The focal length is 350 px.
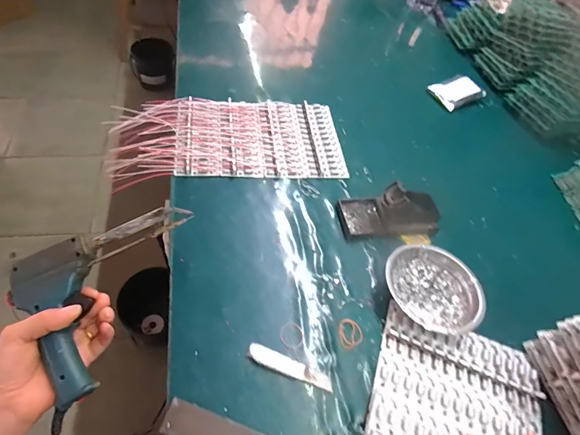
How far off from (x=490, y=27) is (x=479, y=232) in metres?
0.553

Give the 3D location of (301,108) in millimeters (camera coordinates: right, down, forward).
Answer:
(21, -218, 719)

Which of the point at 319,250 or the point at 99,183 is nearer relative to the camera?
the point at 319,250

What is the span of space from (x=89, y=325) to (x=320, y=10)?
144.9cm

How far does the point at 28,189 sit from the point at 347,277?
1381 mm

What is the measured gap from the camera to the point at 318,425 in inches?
15.75

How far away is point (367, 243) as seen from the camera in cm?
55.7

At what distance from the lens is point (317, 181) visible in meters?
0.619

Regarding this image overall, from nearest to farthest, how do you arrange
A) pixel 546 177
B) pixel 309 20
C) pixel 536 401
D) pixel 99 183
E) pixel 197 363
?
pixel 197 363 < pixel 536 401 < pixel 546 177 < pixel 99 183 < pixel 309 20

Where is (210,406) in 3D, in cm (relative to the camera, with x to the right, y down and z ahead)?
(-8.9, 21.0, 38.5)

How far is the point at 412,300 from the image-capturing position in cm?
50.2

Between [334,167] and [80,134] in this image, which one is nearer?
[334,167]

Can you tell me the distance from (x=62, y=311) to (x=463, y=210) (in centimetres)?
60.4

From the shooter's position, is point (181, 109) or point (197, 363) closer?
point (197, 363)

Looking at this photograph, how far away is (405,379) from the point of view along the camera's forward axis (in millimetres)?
447

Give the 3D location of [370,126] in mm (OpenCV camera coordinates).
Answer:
(155, -177, 715)

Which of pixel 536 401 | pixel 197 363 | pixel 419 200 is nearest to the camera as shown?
pixel 197 363

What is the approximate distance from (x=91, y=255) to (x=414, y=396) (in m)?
0.399

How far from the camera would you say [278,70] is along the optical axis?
152.8 cm

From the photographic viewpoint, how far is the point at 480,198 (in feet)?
2.149

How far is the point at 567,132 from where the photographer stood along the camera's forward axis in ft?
2.515

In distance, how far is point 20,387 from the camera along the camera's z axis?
0.294 m

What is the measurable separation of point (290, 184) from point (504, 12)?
67.2cm
